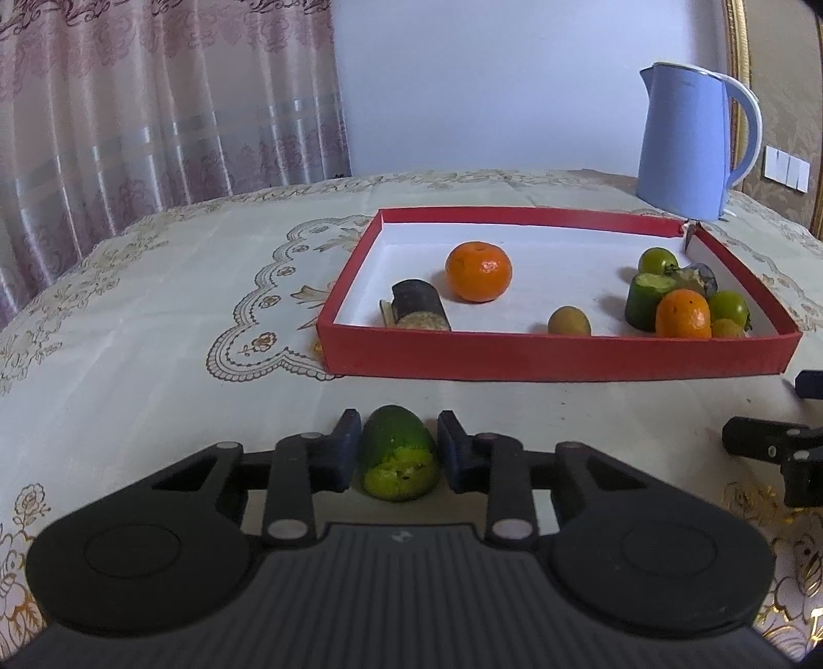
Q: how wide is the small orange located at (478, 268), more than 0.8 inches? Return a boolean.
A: True
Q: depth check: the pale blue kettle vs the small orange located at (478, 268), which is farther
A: The pale blue kettle.
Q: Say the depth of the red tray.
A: Roughly 12.7 inches.
